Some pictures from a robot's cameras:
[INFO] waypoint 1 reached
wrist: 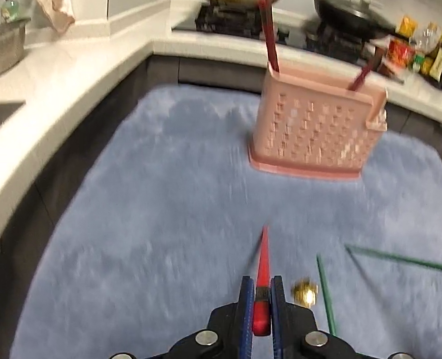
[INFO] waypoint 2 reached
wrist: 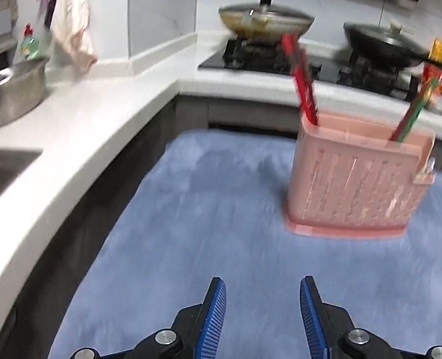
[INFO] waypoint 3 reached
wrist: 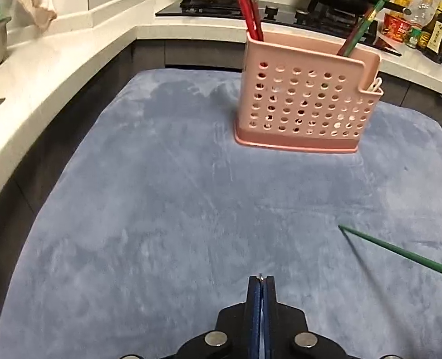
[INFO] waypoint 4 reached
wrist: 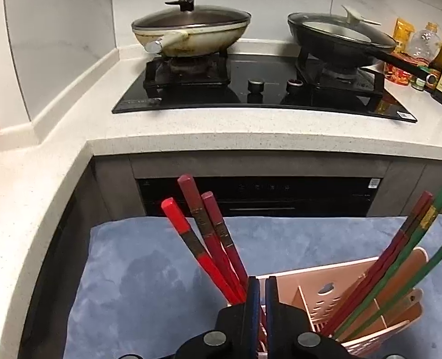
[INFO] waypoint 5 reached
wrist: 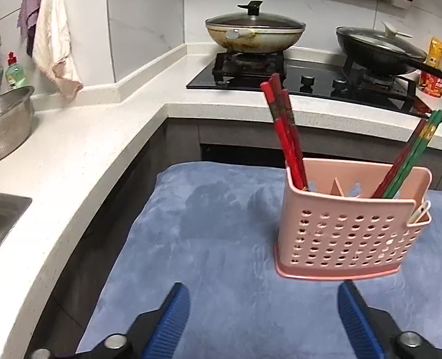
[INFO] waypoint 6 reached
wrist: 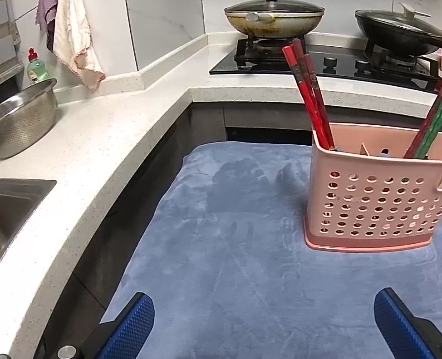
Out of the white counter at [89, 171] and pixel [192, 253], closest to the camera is pixel [192, 253].
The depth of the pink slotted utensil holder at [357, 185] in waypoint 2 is 29.1cm.
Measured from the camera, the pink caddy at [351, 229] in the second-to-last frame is 27.0cm away.
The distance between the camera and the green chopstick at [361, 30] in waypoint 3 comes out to 29.3cm.
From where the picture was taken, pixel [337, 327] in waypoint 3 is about 20.9cm away.
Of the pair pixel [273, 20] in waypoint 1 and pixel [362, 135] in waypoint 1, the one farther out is pixel [273, 20] in waypoint 1.
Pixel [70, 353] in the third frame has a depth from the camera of 18.4cm.
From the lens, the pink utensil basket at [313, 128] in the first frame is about 35.4cm away.
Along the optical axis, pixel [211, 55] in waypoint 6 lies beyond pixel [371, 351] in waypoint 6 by 74.2cm.
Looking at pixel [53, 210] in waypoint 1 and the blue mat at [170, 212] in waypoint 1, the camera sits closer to the blue mat at [170, 212] in waypoint 1.
